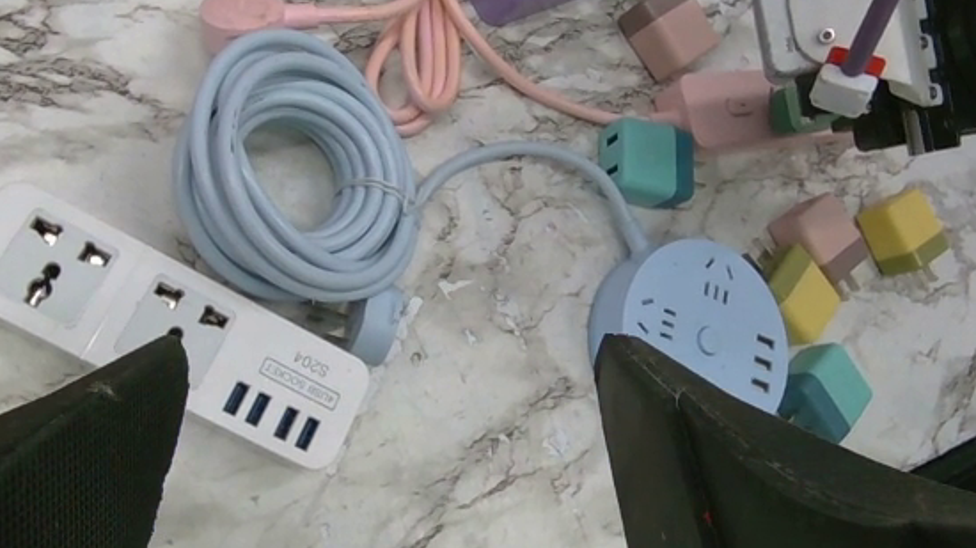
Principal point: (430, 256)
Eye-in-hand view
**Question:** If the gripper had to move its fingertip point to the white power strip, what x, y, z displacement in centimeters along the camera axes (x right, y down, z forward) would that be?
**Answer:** (-13.1, -1.4, 12.9)

